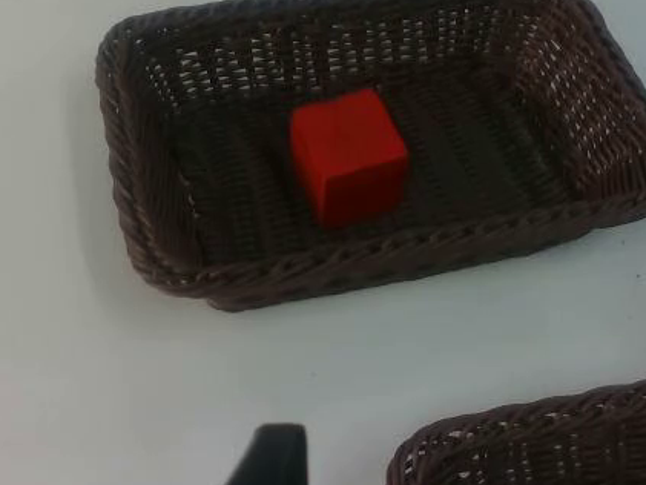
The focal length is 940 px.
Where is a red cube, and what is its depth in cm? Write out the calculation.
Position in the image: (349, 149)
Edges: (334, 100), (368, 218)
Apparent size = √((368 - 334)² + (218 - 100)²) = 123 px
Physical size ≈ 6.8 cm
Depth = focal length · physical size / apparent size = 940 · 6.8 / 123 = 52.0 cm
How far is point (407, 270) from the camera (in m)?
0.507
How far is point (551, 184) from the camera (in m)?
0.557
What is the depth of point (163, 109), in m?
0.557
